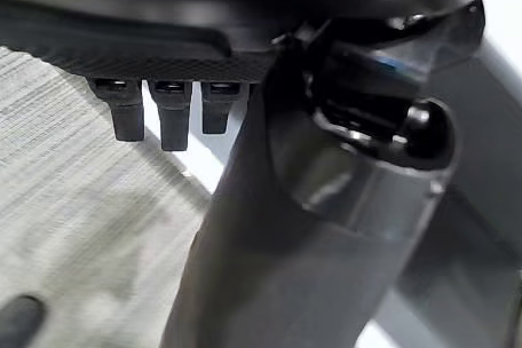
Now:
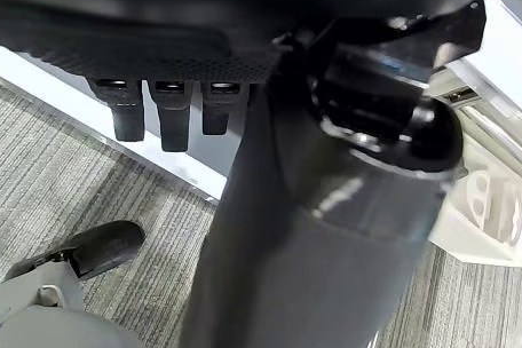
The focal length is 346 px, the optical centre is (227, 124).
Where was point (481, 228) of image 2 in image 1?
out of view
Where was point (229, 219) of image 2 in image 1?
on the gripper
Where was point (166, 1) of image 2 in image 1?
on the gripper
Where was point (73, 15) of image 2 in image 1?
on the gripper
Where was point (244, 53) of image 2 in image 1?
on the gripper
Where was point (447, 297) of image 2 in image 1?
out of view
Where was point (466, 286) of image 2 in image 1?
out of view
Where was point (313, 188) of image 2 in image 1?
on the gripper
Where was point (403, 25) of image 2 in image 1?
on the gripper
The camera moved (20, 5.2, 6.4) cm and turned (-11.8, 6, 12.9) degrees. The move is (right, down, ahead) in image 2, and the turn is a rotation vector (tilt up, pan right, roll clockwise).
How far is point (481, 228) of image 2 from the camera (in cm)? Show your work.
Same point in image 1: out of view, so can't triangulate
Depth ≈ 77.1 cm
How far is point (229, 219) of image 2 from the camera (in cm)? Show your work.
Same point in image 1: it moves with the camera, so can't triangulate
Depth ≈ 7.3 cm
